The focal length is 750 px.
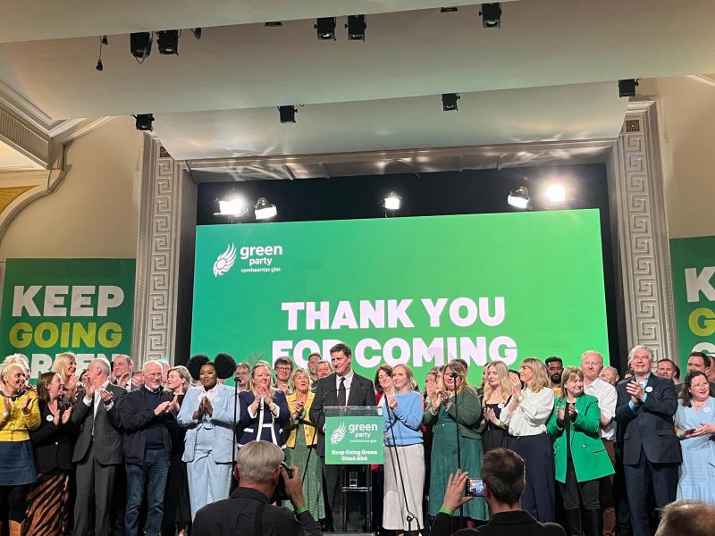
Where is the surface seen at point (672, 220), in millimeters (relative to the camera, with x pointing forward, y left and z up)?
(8658, -3639, 552)

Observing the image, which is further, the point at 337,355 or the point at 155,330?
the point at 155,330

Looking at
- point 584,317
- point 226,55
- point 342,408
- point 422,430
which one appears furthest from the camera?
point 584,317

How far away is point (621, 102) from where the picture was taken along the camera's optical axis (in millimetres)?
7925

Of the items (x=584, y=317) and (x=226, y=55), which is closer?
(x=226, y=55)

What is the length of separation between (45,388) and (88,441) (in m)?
0.49

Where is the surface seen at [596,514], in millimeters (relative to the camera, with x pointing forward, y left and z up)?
(4991, -1591, -1638)

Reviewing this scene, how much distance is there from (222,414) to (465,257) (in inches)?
166

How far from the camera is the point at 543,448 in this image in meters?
5.09

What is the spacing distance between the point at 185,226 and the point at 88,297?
4.83 ft

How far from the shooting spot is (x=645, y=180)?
8.76 m

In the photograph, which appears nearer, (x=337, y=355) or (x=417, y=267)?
(x=337, y=355)

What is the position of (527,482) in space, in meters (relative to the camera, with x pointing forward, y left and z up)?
(5.04, -1.14, -1.44)

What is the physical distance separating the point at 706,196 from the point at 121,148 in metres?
7.17

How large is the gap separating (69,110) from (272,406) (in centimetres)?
419

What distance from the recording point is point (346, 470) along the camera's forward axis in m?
5.05

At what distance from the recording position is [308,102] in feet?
24.9

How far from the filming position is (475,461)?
534cm

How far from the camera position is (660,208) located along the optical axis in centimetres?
863

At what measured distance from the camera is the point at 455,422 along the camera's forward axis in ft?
17.6

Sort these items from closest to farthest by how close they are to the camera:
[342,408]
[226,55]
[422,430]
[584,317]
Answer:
1. [342,408]
2. [422,430]
3. [226,55]
4. [584,317]

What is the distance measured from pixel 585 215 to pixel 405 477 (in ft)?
15.2

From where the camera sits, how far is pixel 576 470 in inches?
196
